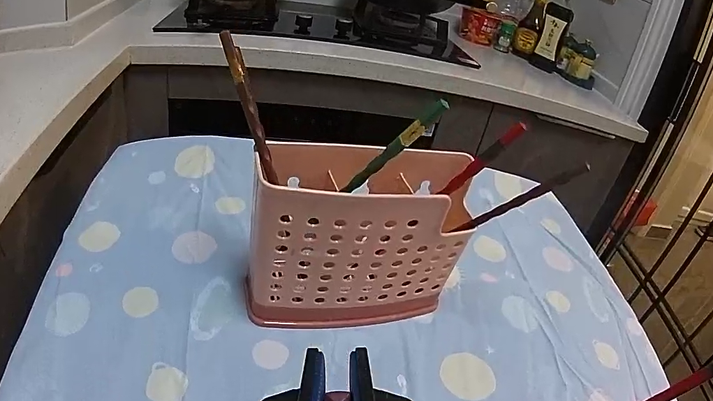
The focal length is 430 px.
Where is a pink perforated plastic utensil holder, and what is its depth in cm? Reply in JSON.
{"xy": [333, 259], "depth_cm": 32.5}
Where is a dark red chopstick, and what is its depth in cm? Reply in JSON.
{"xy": [515, 130], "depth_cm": 26.8}
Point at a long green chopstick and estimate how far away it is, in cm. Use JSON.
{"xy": [371, 168], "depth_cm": 28.7}
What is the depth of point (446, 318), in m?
0.41
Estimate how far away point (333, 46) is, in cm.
84.0
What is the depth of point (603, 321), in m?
0.45
